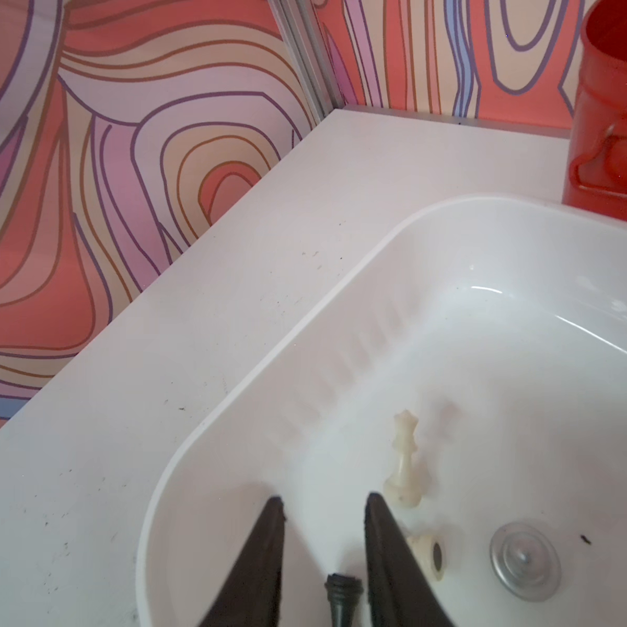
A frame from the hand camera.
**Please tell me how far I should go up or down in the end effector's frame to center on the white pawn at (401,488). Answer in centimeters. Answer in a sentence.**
Move the gripper 7.2cm down.

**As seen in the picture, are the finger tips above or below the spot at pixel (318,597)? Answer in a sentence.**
In the picture, the finger tips are above the spot at pixel (318,597).

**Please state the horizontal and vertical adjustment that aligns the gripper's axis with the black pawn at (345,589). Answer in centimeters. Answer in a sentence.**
You'd move 0.8cm right and 9.4cm down.

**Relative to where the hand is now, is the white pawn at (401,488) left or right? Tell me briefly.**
Right, judging by the image.

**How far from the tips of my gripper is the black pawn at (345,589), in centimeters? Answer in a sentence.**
I'd put it at 9.9cm.

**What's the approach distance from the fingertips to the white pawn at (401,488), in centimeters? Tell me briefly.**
Estimated 6.5cm.

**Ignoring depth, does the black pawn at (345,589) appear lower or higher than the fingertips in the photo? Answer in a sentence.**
In the photo, the black pawn at (345,589) appears lower than the fingertips.

